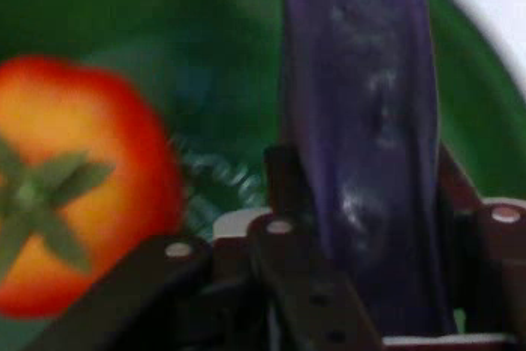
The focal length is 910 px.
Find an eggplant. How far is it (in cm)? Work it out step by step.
Location: (357, 104)
Edges: (284, 37), (428, 26)
Size in pixels = √((428 - 284)² + (37 - 26)²) = 144 px
True size ≈ 2.7 cm
Depth = focal length · true size / size in pixels = 910 · 2.7 / 144 = 17.1 cm
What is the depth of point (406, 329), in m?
0.157
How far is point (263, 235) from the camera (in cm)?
14.4
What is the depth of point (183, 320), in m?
0.140
